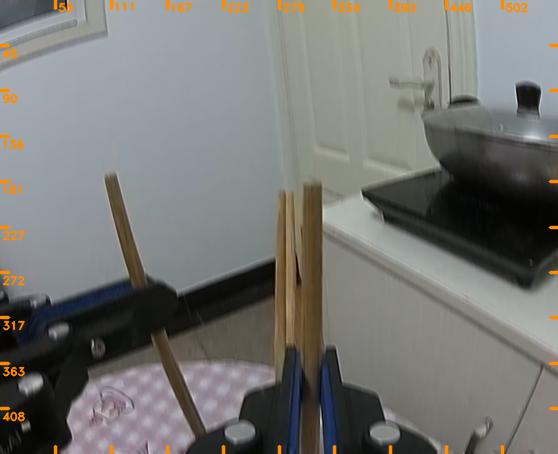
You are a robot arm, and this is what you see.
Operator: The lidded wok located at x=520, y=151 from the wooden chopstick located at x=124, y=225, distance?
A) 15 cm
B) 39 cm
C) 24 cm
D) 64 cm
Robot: B)
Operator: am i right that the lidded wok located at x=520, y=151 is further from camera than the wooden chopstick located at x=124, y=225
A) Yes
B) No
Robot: A)
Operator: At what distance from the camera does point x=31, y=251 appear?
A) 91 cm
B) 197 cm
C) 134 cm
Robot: C)
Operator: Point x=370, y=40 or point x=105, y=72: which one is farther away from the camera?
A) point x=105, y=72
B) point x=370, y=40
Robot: A)
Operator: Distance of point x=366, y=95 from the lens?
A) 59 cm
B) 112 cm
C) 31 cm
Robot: B)
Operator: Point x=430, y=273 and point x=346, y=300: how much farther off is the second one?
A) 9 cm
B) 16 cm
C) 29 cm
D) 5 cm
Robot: B)
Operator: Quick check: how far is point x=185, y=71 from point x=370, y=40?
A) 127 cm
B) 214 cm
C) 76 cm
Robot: C)
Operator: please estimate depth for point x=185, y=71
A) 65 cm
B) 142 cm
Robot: B)
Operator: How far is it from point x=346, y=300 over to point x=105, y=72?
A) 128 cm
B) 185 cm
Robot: A)
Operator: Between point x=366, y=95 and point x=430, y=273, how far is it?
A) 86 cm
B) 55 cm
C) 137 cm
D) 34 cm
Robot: A)
